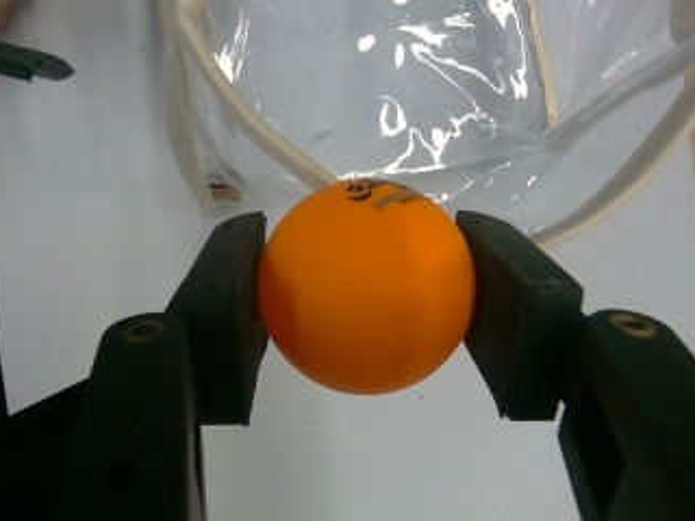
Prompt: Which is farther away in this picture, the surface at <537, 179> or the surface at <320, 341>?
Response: surface at <537, 179>

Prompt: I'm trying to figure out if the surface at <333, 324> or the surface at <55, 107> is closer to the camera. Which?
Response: surface at <333, 324>

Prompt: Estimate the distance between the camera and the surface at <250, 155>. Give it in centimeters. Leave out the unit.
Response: 32.6

